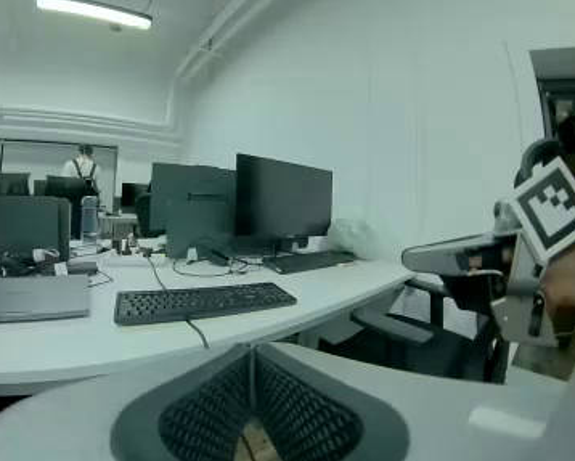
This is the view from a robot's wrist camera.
Question: What's the camera's distance to the keyboard near 204,301? (Unit: m) Number only.
Answer: 0.54

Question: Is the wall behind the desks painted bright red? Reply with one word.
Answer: No

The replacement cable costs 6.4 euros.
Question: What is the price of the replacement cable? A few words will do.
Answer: 6.4 euros

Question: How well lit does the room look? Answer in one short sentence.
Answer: The room looks brightly lit, with a pale greenish tint.

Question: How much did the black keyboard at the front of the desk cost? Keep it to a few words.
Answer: Can't tell from the photo

